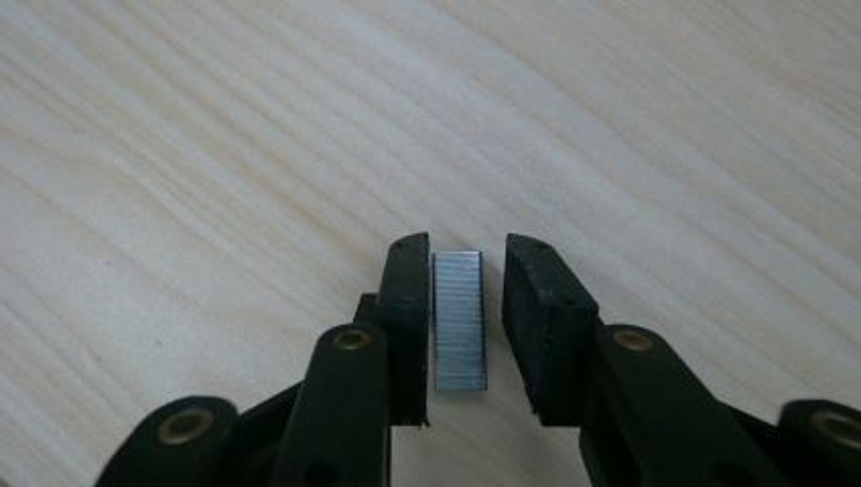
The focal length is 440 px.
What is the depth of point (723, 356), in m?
0.12
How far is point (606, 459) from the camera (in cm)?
6.3
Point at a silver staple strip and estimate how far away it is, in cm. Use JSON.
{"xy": [457, 297], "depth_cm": 9.3}
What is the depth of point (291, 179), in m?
0.12
